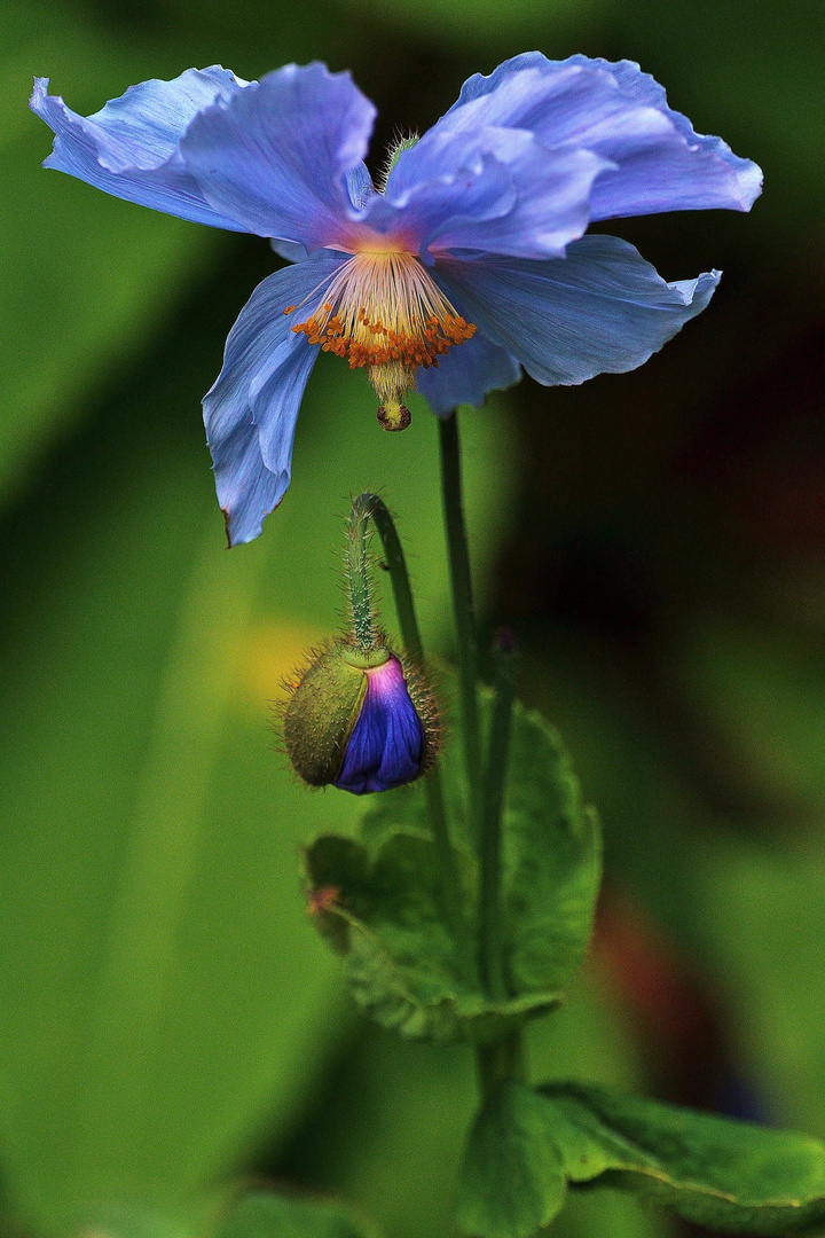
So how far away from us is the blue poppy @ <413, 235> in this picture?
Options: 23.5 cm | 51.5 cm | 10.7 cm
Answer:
23.5 cm
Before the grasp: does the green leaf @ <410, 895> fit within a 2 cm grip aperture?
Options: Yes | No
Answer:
No
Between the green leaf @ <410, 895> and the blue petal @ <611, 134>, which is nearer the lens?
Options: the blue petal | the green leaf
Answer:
the blue petal
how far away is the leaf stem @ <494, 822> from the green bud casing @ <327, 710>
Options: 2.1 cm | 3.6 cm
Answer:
3.6 cm
